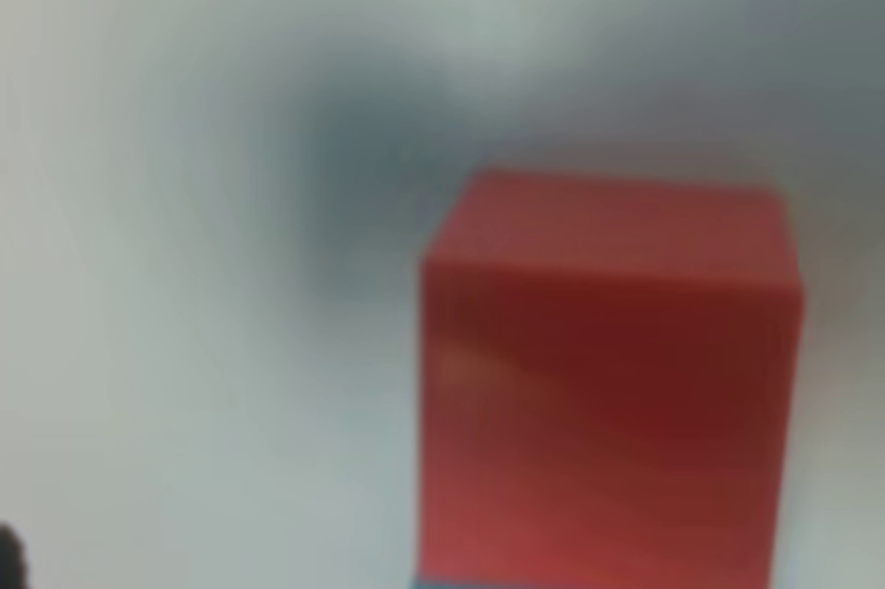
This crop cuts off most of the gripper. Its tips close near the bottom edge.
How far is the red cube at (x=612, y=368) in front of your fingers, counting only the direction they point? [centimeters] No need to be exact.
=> 3cm
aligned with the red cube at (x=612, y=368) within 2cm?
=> Yes
